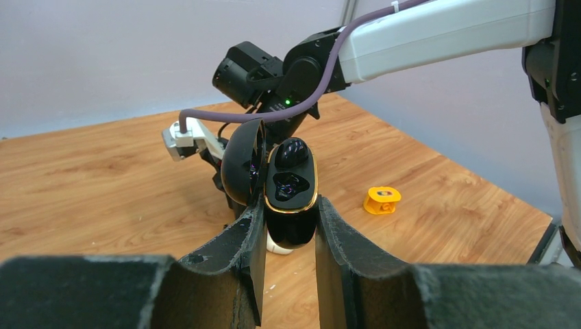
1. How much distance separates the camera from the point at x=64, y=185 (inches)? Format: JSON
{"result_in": 17.9}
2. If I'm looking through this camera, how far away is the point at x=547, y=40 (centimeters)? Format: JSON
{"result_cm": 26.0}
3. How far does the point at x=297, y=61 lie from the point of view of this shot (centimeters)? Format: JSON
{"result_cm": 31.5}
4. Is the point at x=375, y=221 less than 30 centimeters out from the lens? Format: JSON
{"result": false}
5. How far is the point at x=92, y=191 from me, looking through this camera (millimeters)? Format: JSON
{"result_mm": 455}
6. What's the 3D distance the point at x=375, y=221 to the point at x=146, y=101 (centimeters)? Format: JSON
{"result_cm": 54.9}
